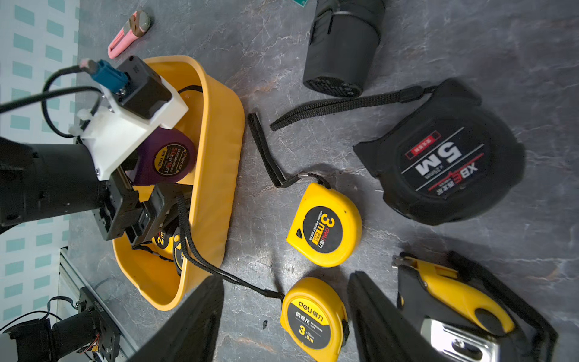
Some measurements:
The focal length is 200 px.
the yellow tape measure at (324, 235) L/R - Right.
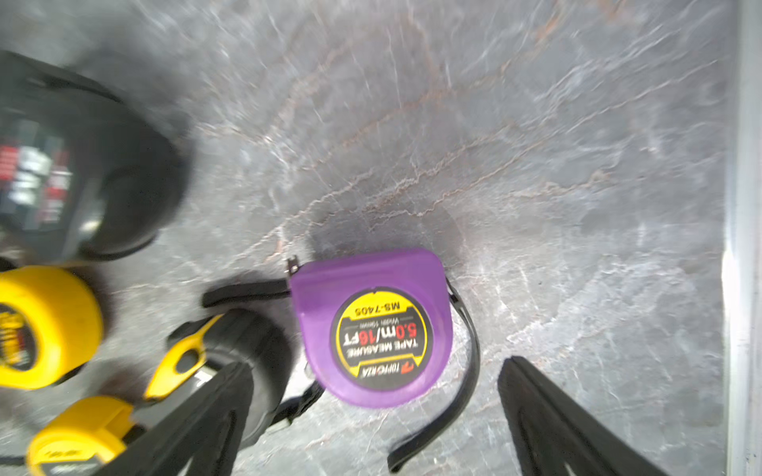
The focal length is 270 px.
the tape measure at (62, 298) L/R - Left.
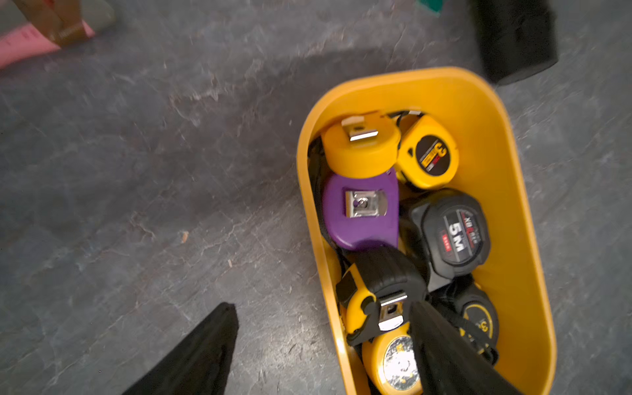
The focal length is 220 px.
the tape measure at (444, 233) L/R - Right.
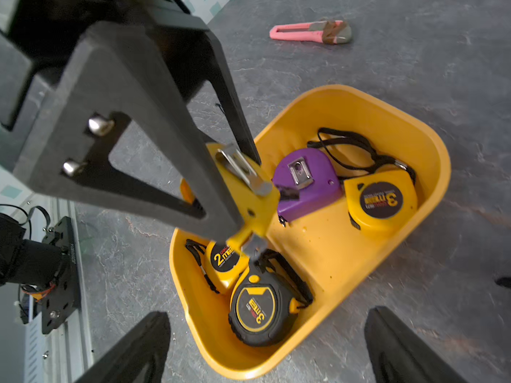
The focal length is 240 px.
the purple tape measure L/R - Right.
